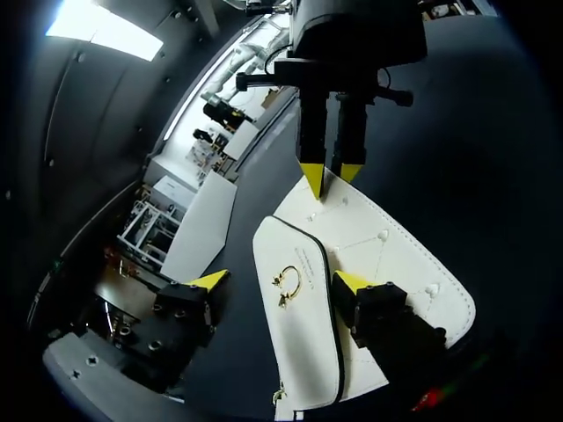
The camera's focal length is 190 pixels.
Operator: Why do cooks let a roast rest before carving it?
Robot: Resting lets the juices settle back into the meat, so less runs out when it's cut.
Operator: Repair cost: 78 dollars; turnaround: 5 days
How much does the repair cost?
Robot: 78 dollars
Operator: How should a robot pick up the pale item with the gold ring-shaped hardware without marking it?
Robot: Grip it gently by its edge with light, even pressure, and avoid scraping the surface or pulling on the metal ring.
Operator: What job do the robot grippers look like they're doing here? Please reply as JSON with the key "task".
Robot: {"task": "handling a white bag or purse with yellow-tipped grippers on a dark table"}
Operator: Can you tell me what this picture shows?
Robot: Black robot grippers with yellow tips are around a white bag-like item with gold hardware on a dark table, with a cluttered workspace in the background.
Operator: From where this photo was taken, how far away is the spot @ 289,285?
Robot: Approximately 0.14 metres
